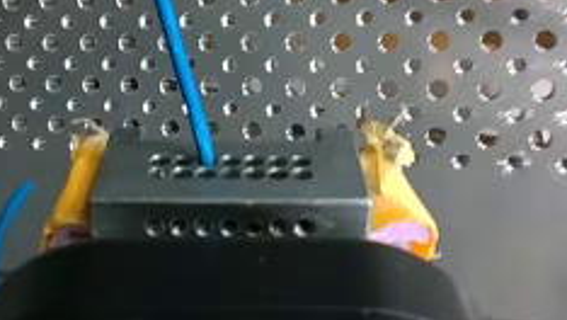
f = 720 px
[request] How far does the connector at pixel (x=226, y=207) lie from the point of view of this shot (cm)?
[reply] Around 10.3 cm.
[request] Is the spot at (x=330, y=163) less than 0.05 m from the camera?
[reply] no
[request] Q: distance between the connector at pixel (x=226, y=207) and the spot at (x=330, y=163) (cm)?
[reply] The distance is about 1.9 cm.
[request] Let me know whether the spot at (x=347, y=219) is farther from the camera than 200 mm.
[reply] no
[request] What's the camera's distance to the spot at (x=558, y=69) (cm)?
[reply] It's about 29.7 cm away.
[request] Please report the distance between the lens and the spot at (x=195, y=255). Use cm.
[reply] The depth is 8.6 cm.
